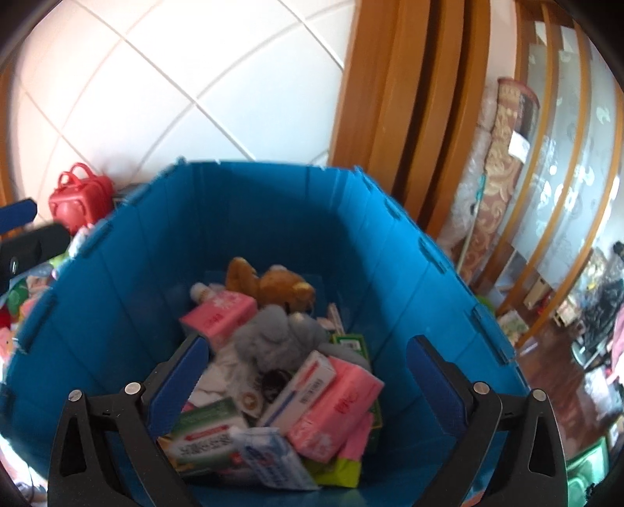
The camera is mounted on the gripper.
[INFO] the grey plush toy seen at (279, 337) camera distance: 0.303 metres
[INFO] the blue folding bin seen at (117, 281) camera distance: 0.218 metres
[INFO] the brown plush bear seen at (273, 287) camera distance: 0.453 metres
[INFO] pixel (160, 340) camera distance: 0.315 metres
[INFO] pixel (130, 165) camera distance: 0.600 metres
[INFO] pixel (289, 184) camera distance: 0.505 metres
